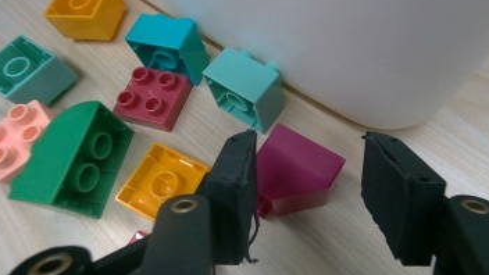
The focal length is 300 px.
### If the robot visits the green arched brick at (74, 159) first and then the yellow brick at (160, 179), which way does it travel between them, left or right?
right

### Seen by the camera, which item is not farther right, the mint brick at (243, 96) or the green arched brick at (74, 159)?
the green arched brick

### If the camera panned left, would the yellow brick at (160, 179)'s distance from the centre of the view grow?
no

